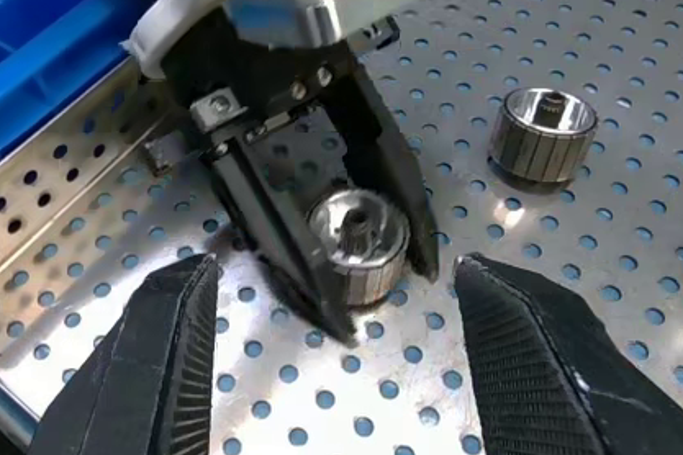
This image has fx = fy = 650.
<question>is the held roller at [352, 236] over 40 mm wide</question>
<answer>No</answer>
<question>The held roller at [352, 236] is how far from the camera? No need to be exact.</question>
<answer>226 mm</answer>
